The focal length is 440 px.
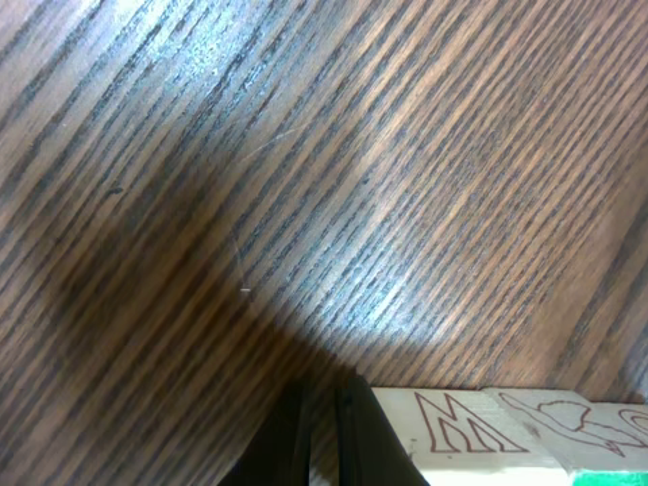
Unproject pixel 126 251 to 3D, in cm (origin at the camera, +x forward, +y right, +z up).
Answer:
(8.1, -3.7, -0.2)

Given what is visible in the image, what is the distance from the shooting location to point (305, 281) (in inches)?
3.60

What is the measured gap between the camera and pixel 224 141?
0.268 ft

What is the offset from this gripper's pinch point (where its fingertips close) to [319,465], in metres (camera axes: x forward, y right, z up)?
(0.006, 0.001, -0.018)

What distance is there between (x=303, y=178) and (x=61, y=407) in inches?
2.55

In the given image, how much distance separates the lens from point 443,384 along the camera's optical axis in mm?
106

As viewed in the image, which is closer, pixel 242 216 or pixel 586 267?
pixel 242 216

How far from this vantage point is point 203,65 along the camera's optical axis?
0.256ft

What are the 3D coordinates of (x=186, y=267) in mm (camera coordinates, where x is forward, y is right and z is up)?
(85, -27, -5)

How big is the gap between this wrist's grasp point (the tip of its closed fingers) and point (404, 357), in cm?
2.3

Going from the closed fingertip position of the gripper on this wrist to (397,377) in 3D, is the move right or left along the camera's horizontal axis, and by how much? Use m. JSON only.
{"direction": "right", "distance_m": 0.019}

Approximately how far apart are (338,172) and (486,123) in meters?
0.035

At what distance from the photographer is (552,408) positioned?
0.342ft

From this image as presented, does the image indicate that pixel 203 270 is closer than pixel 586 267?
Yes

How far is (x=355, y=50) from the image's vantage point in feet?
0.277

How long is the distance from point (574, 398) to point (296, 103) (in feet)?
0.330

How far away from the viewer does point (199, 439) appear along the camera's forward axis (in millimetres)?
93

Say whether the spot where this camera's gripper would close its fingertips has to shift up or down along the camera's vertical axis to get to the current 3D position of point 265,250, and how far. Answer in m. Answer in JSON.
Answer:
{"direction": "up", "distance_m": 0.032}

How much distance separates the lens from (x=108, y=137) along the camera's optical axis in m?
0.077

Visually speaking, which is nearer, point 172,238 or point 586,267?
point 172,238

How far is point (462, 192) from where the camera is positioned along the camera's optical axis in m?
0.096

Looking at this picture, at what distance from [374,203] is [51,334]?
67mm

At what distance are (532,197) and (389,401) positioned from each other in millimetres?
56

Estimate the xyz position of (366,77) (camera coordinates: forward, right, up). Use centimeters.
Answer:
(8.6, 0.8, 3.2)
